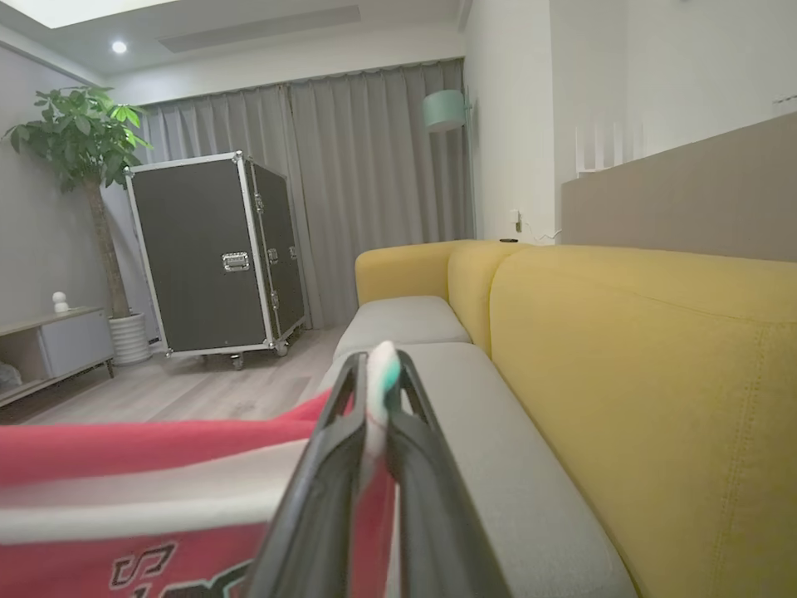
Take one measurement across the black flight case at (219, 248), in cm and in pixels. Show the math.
Real size ≈ 123.0 cm
Endpoints: (200, 156), (243, 361)
Apparent size = sqrt((243 - 200)^2 + (361 - 156)^2) = 209 px
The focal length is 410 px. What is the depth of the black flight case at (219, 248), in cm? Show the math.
Depth = focal length * real size / apparent size = 410 * 123.0 / 209 = 241.3 cm
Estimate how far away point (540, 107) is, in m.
1.583
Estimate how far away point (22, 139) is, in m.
2.415
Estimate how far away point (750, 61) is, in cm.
91.0
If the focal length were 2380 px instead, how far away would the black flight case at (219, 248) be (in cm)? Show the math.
Depth = focal length * real size / apparent size = 2380 * 123.0 / 209 = 1400.7 cm
